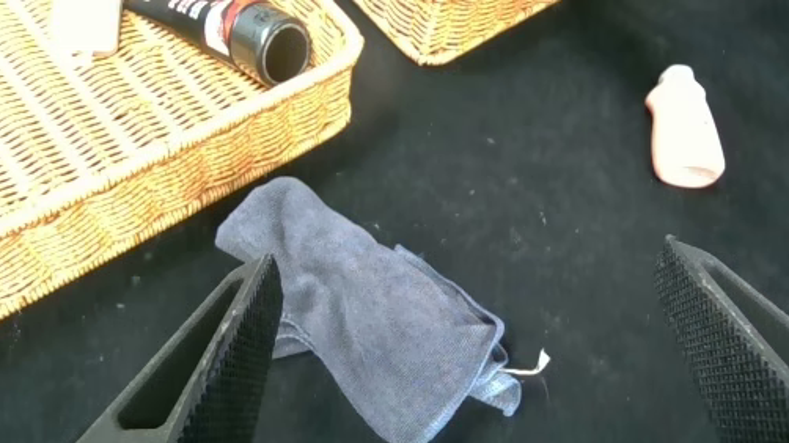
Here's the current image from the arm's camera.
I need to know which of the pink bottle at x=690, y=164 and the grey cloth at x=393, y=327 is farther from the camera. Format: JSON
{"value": "pink bottle"}
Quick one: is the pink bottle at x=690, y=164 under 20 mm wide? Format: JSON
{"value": false}
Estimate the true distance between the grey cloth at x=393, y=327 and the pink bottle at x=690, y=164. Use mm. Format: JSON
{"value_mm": 279}
